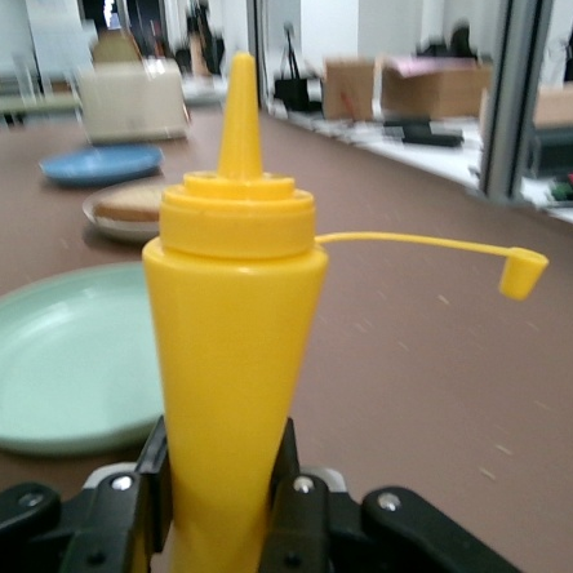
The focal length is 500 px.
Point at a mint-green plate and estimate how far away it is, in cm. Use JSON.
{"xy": [47, 372], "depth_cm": 30.6}
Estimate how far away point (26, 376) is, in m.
0.30
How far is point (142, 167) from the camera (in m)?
0.79
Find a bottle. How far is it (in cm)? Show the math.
Position in the image: (236, 263)
Edge pixels: (154, 320), (316, 306)
Size in pixels = sqrt((316 - 154)^2 + (320 - 306)^2) = 163 px
Actual size ≈ 3.5 cm
Distance from the camera = focal length * actual size / size in pixels = 500 * 3.5 / 163 = 10.7 cm
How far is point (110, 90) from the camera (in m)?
1.07
